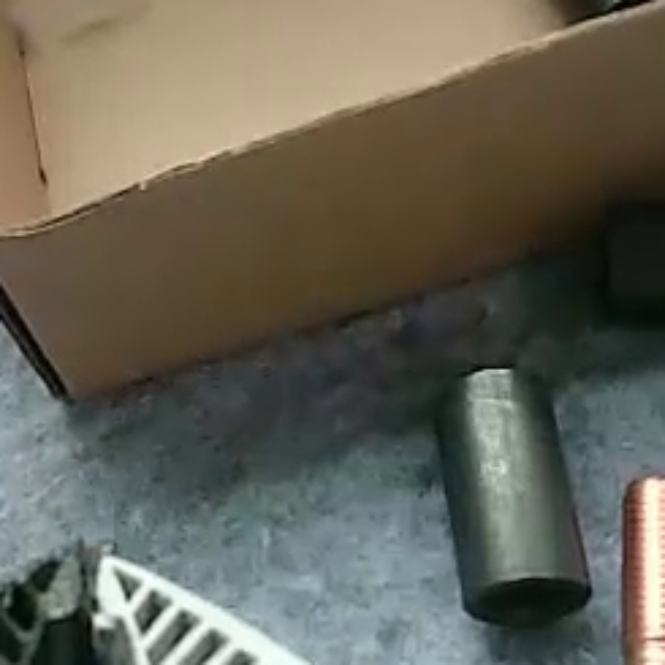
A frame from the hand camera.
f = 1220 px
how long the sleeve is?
Somewhere around 3.7 centimeters.
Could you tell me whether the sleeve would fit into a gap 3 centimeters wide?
Yes.
